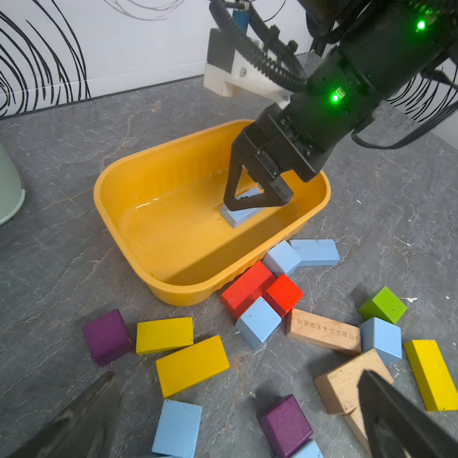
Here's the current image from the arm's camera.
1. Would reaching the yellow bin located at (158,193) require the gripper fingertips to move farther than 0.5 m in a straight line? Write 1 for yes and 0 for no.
0
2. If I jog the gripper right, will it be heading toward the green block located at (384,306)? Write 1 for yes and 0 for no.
1
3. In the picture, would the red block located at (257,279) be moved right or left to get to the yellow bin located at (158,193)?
left
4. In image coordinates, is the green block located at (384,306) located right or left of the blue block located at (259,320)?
right
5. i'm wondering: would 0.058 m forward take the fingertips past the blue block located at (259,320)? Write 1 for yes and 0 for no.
0
